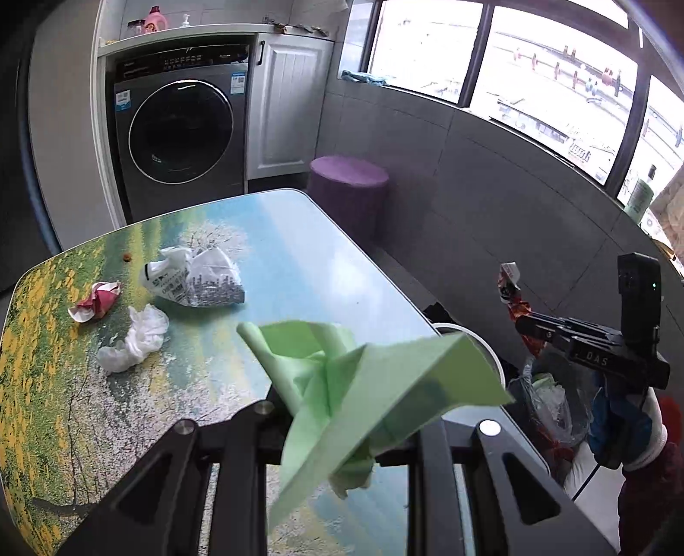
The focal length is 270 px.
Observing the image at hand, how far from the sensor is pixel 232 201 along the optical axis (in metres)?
0.408

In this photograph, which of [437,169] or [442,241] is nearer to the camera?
[437,169]

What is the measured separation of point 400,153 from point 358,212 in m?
0.308

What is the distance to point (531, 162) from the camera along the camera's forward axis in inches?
22.00

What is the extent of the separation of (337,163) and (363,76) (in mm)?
466

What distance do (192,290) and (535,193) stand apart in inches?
32.53

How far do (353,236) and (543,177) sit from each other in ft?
2.336

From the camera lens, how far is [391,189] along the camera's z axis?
1053 millimetres

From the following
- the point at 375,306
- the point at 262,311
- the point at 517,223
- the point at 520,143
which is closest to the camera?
the point at 262,311

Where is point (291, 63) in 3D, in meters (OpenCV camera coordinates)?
(-0.233, -1.028, 0.941)

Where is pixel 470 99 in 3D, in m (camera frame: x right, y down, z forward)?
(0.486, -0.682, 0.750)

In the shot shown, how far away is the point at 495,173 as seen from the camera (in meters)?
0.671

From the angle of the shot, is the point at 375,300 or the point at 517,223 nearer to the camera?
the point at 375,300

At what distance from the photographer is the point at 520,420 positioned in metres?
0.446

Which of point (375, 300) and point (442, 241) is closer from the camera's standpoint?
point (375, 300)

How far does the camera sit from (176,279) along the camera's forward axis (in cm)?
22.5

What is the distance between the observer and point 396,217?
1.082 metres

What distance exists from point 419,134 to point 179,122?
0.968 m

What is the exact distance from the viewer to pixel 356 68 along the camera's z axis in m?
1.054

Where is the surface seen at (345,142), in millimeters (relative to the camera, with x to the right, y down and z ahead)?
(18, -664, 1179)

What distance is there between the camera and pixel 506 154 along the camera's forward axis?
0.615 m

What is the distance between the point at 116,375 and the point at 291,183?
148.5 cm

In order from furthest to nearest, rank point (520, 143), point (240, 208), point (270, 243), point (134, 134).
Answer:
point (134, 134) > point (520, 143) > point (240, 208) > point (270, 243)
